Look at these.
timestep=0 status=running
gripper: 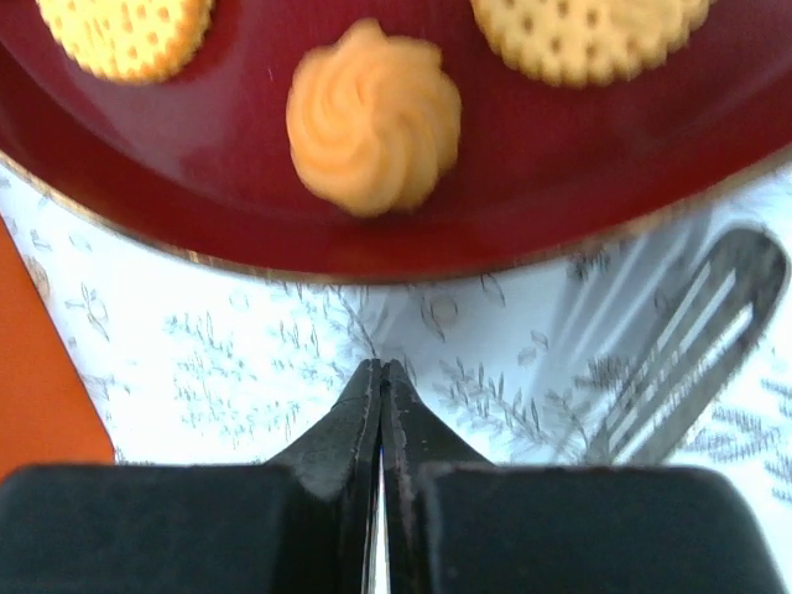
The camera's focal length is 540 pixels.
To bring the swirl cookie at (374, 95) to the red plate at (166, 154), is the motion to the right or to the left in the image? left
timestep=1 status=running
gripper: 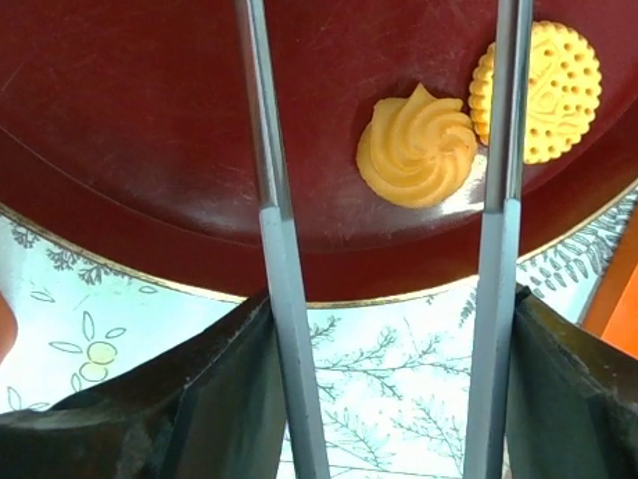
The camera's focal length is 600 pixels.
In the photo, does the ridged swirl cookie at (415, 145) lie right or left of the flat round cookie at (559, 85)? left
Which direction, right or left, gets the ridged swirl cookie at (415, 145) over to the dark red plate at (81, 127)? left
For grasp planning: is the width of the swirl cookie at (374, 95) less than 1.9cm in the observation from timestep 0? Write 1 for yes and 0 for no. 0
